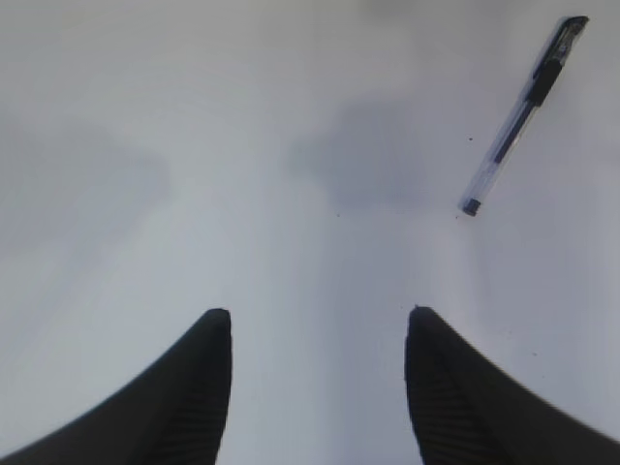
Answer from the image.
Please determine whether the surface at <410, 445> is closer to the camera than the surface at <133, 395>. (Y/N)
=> N
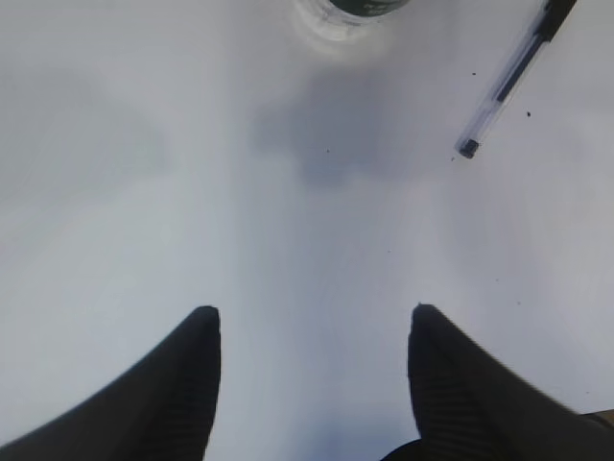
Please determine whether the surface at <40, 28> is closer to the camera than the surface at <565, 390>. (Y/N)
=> Y
